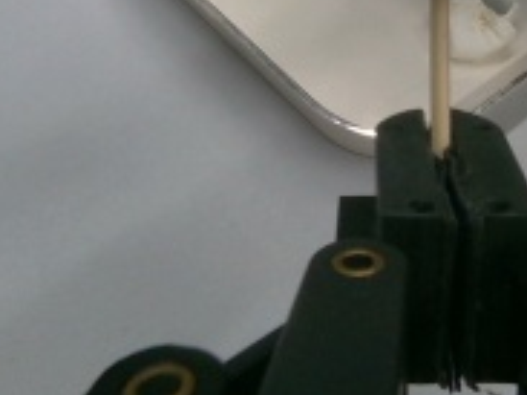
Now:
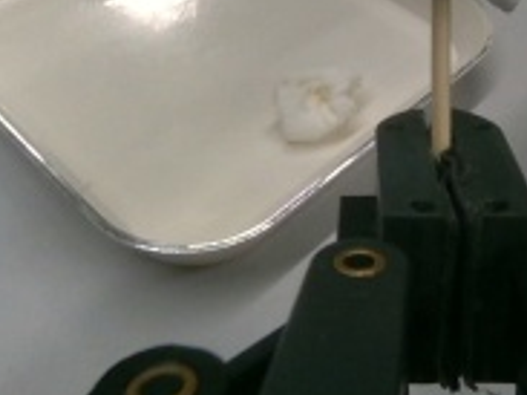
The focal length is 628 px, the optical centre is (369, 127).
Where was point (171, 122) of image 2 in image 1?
[347, 26]
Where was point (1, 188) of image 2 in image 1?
[206, 64]
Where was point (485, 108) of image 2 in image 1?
out of view
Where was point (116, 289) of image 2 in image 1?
[315, 162]
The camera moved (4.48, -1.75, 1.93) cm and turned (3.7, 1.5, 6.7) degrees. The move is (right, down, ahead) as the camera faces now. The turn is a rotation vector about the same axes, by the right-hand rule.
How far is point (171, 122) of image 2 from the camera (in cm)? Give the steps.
In image 1: (347, 26)
Lens distortion: small
Corrected for the turn = (347, 26) rotated by (-3.7, -1.5, -6.7) degrees = (322, 71)
Disparity in x = 322 − 171 = 151 px
Pixels from centre = 322 − 369 = -47 px
Depth = (focal length × move right − pixels from centre × move ahead) ÷ disparity = (628 × 4.48 − (-47) × 1.93) ÷ 151 = (2813.44 − (-90.71)) ÷ 151 = 2904.15 ÷ 151 = 19.2 cm
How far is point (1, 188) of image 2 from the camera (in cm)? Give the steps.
In image 1: (206, 64)
Lens distortion: small
Corrected for the turn = (206, 64) rotated by (-3.7, -1.5, -6.7) degrees = (185, 125)
Disparity in x = 185 − 1 = 184 px
Pixels from centre = 185 − 369 = -184 px
Depth = (focal length × move right − pixels from centre × move ahead) ÷ disparity = (628 × 4.48 − (-184) × 1.93) ÷ 184 = (2813.44 − (-355.12)) ÷ 184 = 3168.56 ÷ 184 = 17.2 cm
